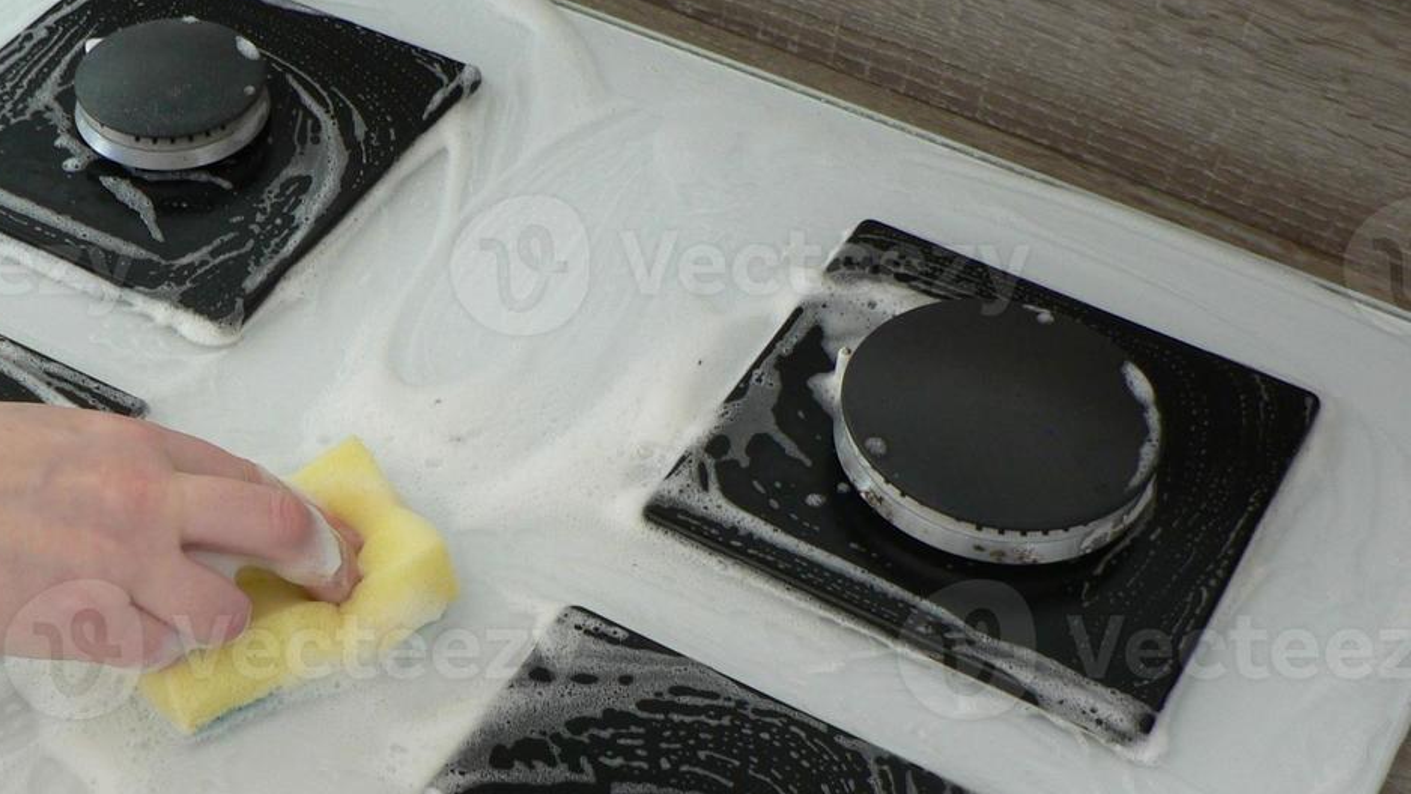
Find the distance between the burner cap @ column 999, row 432 and the camera. Report lengths in centimetres. Tell me briefly. 85.1 centimeters from the camera.
the yellow sponge further than 60 centimeters from cam
(yes/no) yes
From this vantage point, how far off is pixel column 1344, row 260 in centimetres? Tell me briefly. 94.4 centimeters.
What's the depth of pixel column 1292, row 103 in this frame in centimetres? Tell me briefly. Maybe 92.0 centimeters.
